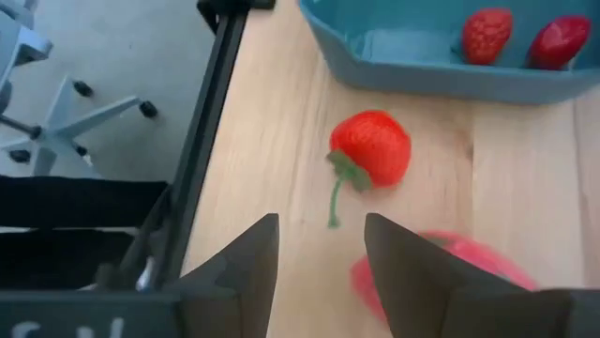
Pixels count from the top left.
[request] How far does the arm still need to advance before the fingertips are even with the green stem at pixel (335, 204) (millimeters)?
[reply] 54 millimeters.
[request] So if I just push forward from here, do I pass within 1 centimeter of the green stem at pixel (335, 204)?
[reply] No.
